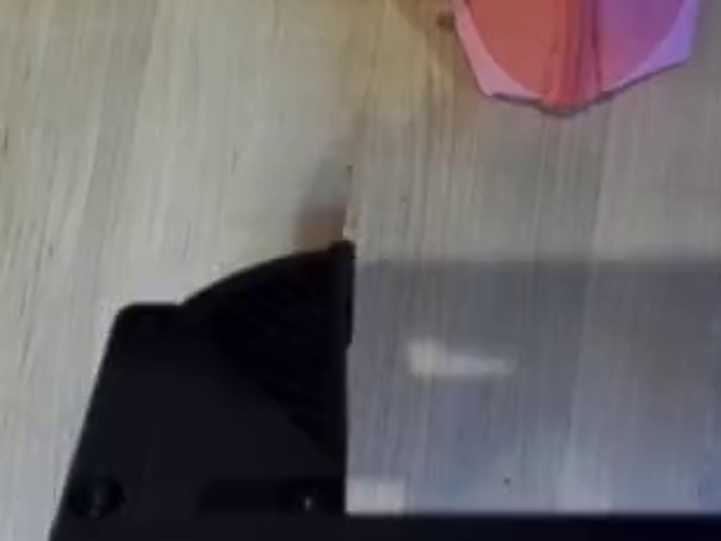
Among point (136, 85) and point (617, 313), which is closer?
point (617, 313)

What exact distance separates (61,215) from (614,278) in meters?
0.216

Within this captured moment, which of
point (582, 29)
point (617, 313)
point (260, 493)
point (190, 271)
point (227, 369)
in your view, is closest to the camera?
point (260, 493)

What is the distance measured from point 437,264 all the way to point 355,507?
3.65 inches

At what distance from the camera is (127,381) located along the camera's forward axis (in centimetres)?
14.6

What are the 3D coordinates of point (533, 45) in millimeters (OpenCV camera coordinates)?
(56, -73, 271)

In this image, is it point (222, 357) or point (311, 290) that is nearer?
point (222, 357)

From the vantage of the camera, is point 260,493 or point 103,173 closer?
point 260,493

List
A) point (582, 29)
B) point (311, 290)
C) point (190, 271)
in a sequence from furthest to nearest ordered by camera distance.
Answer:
1. point (190, 271)
2. point (582, 29)
3. point (311, 290)

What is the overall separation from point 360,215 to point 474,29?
3.16 inches

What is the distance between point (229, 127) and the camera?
33.2cm

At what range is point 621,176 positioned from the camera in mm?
306

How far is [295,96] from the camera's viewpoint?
12.94 inches

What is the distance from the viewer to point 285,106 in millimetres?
329

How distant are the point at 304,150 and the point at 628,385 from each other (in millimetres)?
147

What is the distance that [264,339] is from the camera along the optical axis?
0.535ft

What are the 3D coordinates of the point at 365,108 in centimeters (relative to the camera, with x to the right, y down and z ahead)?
(0.2, -6.2, 32.4)

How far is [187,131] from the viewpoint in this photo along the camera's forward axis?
335 mm

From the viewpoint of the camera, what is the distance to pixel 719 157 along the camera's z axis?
0.989 feet

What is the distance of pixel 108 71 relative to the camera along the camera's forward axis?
1.123 feet

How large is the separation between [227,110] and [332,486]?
9.04 inches

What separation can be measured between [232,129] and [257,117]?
0.011 meters

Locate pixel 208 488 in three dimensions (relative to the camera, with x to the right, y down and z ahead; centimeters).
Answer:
(-2.3, 3.2, 12.8)
